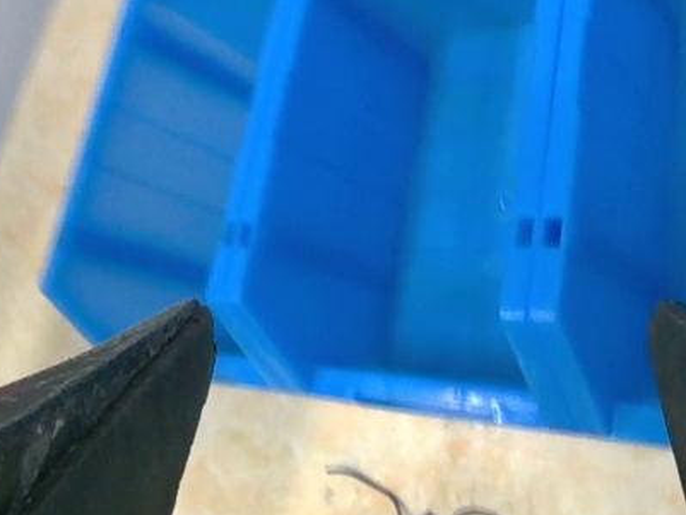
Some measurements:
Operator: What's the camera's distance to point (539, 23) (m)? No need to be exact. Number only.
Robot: 0.27
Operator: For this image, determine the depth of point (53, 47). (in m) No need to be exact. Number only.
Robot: 0.77
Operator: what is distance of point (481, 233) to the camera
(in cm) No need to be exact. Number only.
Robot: 40
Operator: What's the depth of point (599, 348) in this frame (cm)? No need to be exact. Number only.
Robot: 26
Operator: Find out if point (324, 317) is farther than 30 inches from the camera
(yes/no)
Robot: no
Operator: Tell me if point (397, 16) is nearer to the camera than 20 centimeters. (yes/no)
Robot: no
